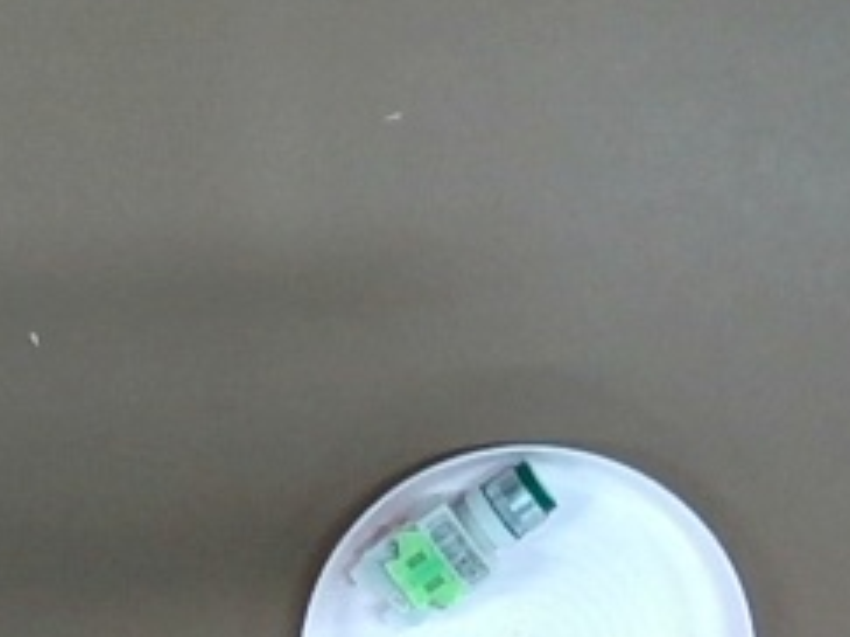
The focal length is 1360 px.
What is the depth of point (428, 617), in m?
0.552
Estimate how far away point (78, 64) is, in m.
0.523
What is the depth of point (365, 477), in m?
0.553
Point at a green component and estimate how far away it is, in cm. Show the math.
Pixel: (428, 579)
Edge pixels: (396, 540), (447, 607)
Apparent span = √((447 - 396)² + (607 - 540)²) = 84 px
True span ≈ 3.3 cm
Depth = focal length · true span / apparent span = 1360 · 3.3 / 84 = 53.4 cm
